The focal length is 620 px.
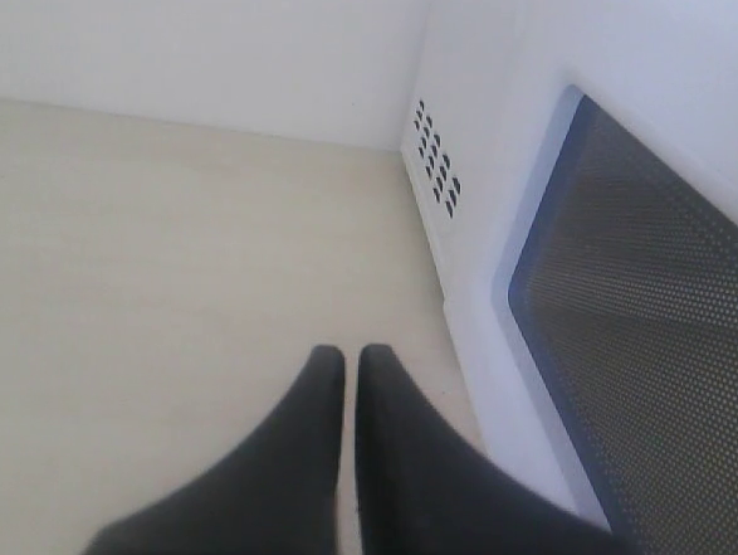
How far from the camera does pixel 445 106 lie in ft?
1.561

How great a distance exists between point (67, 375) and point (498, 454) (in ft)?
0.771

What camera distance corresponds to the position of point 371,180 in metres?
0.582

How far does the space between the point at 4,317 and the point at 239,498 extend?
0.354 meters

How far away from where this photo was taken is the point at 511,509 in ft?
0.214

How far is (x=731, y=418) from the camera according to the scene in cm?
20.2

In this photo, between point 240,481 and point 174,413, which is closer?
point 240,481

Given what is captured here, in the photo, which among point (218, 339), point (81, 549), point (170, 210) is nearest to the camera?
point (81, 549)

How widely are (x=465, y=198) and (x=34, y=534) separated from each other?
0.300 metres

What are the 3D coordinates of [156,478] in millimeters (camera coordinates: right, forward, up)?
(-99, 295, -94)

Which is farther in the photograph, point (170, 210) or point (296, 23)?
point (296, 23)

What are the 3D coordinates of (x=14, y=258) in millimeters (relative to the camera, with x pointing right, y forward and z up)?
(-230, 402, 12)

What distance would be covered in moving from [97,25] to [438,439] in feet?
1.862

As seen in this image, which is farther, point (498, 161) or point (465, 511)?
point (498, 161)

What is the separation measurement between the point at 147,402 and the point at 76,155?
0.951 ft

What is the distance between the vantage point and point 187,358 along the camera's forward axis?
1.179 feet

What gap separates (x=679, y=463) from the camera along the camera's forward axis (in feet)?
0.730

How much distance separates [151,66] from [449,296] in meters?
0.353

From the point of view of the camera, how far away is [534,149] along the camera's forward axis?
0.335 m

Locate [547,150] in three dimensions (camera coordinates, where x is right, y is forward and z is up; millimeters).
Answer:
(95, 329, 68)

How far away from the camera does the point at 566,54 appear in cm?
29.8

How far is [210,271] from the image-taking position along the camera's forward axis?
0.427m

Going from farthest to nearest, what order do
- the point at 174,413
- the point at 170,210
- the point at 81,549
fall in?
1. the point at 170,210
2. the point at 174,413
3. the point at 81,549
